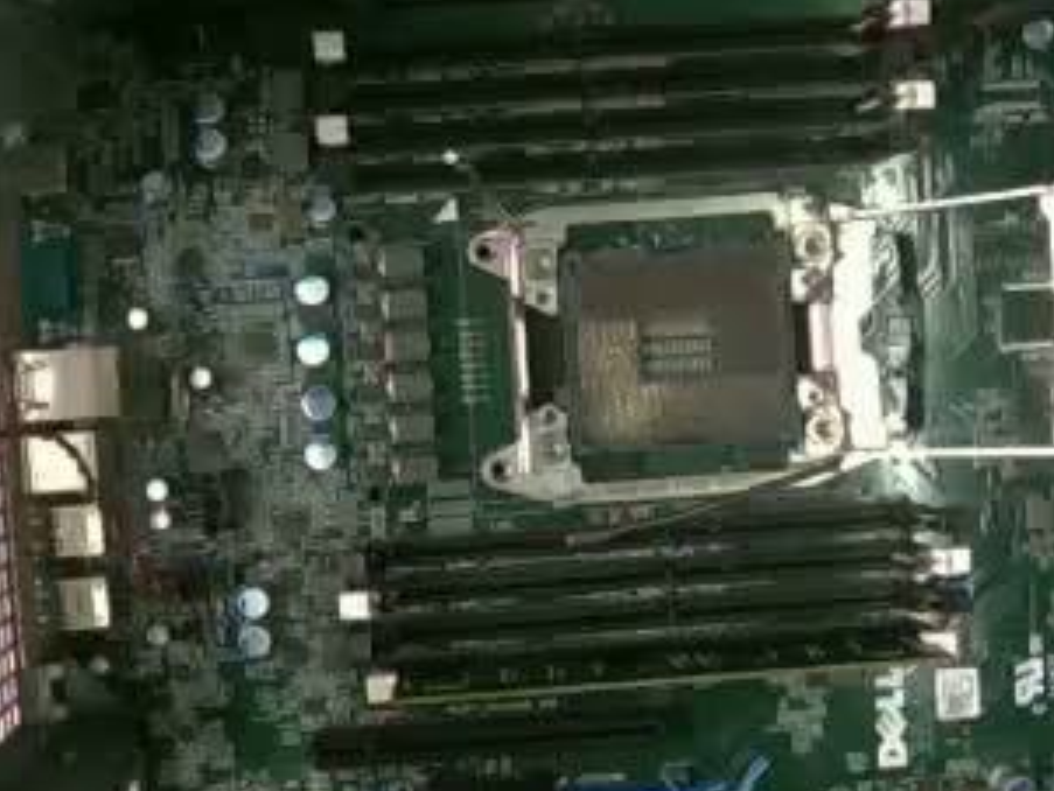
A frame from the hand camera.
Can you estimate how wide the small square CPU chip seen at x=681, y=337 actually is? Report lengths in mm. Answer in a sentence.

In reality, the small square CPU chip seen at x=681, y=337 is 58 millimeters wide.

Please report the distance between the lens and the small square CPU chip seen at x=681, y=337. Report lengths in mm. Answer in a sentence.

The distance between the camera and the small square CPU chip seen at x=681, y=337 comes out to 354 millimeters.

